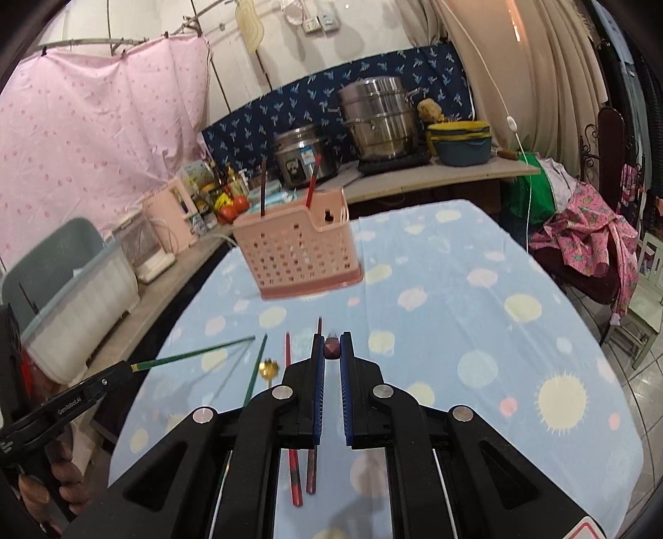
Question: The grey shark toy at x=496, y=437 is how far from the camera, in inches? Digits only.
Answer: Not in this picture

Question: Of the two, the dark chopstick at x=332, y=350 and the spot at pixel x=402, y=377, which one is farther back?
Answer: spot at pixel x=402, y=377

